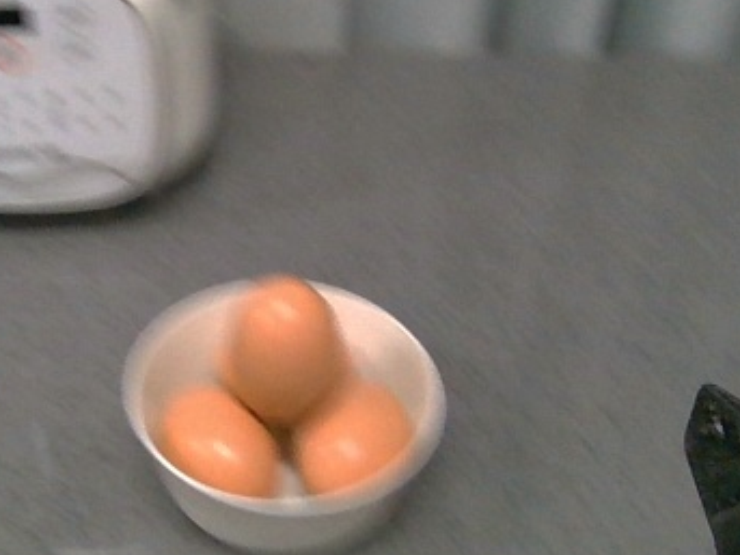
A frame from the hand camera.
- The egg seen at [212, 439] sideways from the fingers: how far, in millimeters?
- Left by 22 mm.
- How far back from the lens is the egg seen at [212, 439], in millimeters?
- Roughly 312 mm.
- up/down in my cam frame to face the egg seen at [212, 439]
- Down.
